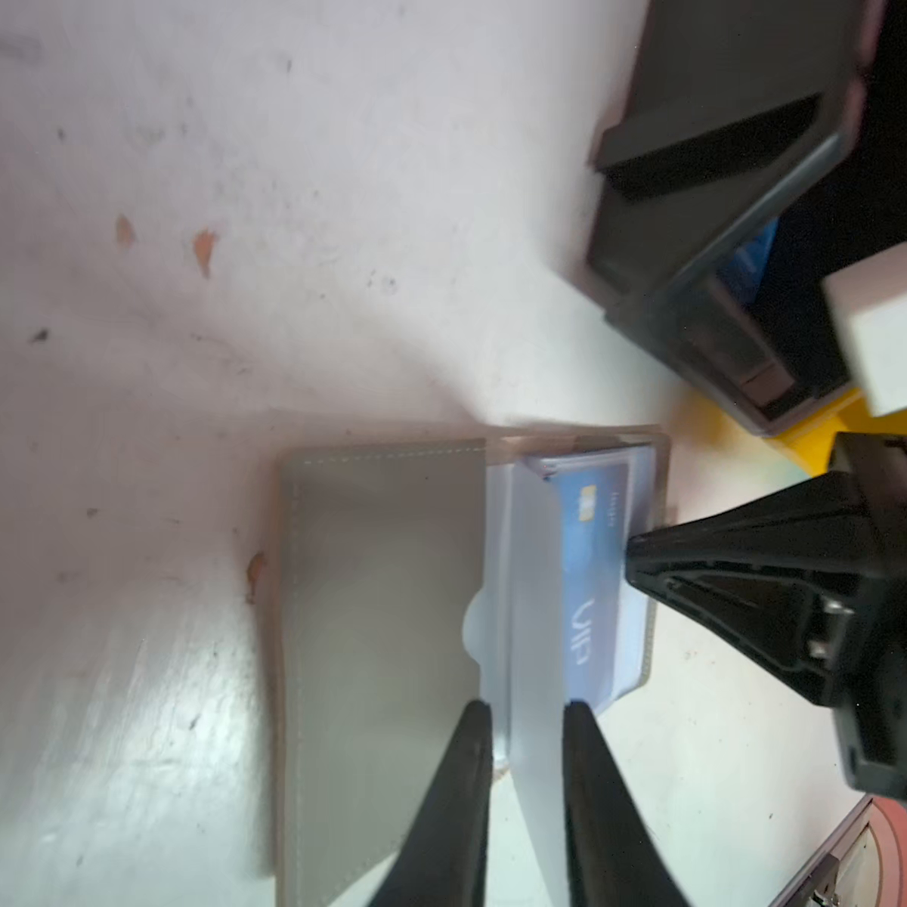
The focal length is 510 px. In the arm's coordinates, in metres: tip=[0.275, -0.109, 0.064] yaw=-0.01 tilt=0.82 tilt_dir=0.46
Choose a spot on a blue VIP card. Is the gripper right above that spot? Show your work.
Blue VIP card: at (590, 489)
Where the gripper would land: (375, 633)
Gap right in the image ~ 0.072 m
Gap up in the image ~ 0.028 m
Image right, in the arm's axes = (cos(yaw), sin(yaw)) = (cos(-0.01), sin(-0.01)) = (1.000, -0.010)
Image up, in the arm's axes = (-sin(yaw), cos(yaw)) = (0.010, 1.000)
Move = gap right * image right + gap up * image up = 0.072 * (1.000, -0.010) + 0.028 * (0.010, 1.000) = (0.072, 0.027) m
New position = tip + move = (0.275, -0.109) + (0.072, 0.027) = (0.347, -0.082) m
Length of the move = sqrt(0.072**2 + 0.027**2) = 0.077 m
Lined up (within 0.02 m)? 0.077 >= 0.02, so no
